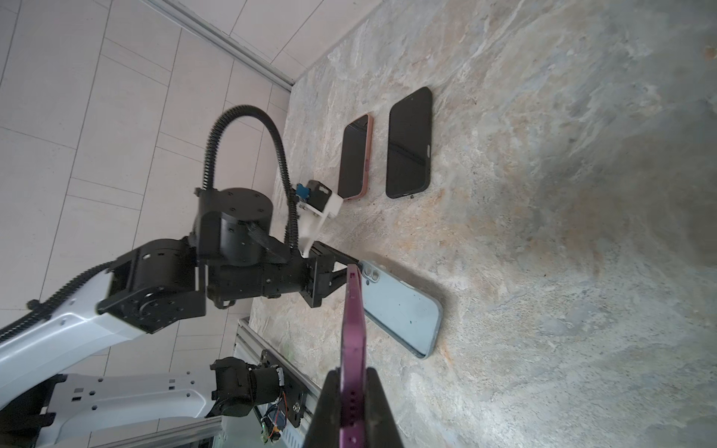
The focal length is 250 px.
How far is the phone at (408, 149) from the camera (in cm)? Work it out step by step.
Real span ≈ 15.3 cm
Edge pixels: (407, 194), (411, 93)
Apparent span = sqrt((411 - 407)^2 + (194 - 93)^2) = 101 px
Depth = focal length * real span / apparent span = 250 * 15.3 / 101 = 37.9 cm
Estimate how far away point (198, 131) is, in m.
0.698
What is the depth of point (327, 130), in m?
0.584
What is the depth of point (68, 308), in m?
0.223
